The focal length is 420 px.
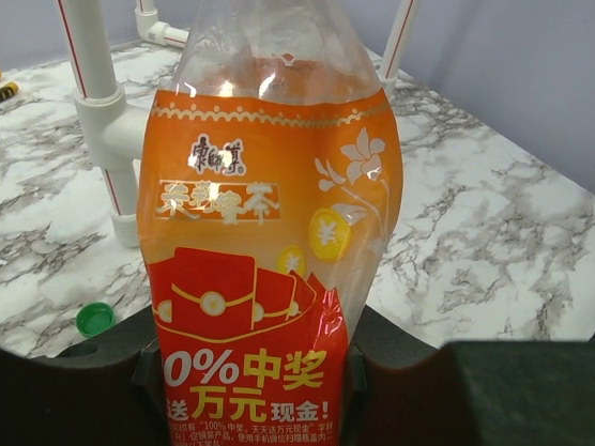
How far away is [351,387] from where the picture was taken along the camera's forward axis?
0.226ft

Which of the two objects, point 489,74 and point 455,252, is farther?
point 489,74

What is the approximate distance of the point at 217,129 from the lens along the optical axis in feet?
0.240

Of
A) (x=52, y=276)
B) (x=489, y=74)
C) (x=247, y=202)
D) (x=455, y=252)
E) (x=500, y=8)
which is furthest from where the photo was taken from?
(x=489, y=74)

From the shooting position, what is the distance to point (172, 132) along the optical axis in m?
0.073

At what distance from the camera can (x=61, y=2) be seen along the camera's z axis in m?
0.223

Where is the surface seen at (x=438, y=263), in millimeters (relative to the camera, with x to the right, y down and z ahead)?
(153, 44, 461)

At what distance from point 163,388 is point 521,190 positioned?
58.6cm

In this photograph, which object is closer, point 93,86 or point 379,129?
point 379,129

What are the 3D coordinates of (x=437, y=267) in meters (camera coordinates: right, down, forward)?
(0.150, 0.048, 0.456)

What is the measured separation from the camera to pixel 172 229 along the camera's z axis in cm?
7.1

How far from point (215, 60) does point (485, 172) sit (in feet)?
1.866

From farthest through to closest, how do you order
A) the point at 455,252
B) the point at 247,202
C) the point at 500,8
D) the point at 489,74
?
the point at 489,74
the point at 500,8
the point at 455,252
the point at 247,202

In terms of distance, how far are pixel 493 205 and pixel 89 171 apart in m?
0.491

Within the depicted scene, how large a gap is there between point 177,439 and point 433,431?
0.056 m

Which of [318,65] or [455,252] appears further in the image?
[455,252]

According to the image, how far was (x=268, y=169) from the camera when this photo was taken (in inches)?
2.93

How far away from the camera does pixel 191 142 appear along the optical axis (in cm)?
7.2

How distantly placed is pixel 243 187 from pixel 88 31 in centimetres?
22.7

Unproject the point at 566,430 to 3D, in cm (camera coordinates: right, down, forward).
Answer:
(1.9, 1.5, 3.1)

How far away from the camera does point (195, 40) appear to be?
81 mm

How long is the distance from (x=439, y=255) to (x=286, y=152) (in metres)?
0.426

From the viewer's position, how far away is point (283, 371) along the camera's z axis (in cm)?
7.5
